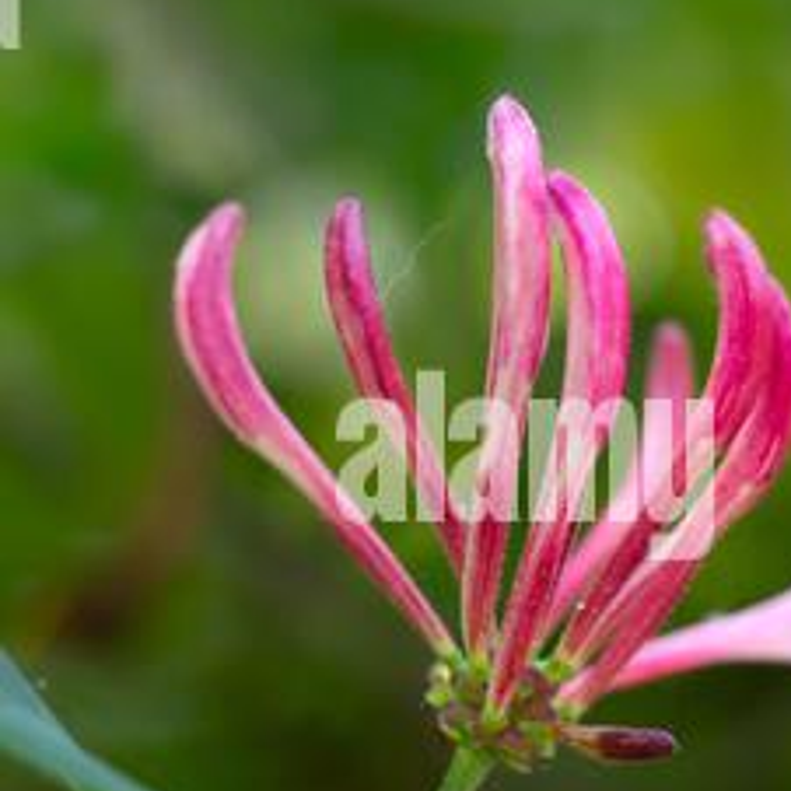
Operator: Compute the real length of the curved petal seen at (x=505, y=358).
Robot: About 39 mm
